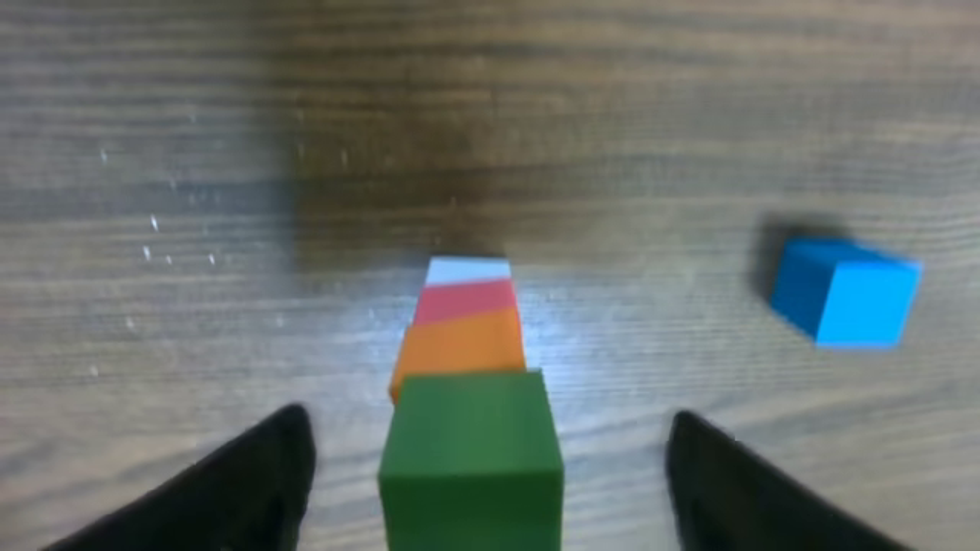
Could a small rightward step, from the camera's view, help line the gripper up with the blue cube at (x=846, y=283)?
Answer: yes
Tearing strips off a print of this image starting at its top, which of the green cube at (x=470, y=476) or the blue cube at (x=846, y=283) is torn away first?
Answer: the blue cube
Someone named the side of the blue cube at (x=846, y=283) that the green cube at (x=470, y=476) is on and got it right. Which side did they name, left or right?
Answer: left
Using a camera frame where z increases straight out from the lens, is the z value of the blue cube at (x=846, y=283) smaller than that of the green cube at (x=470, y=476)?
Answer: no
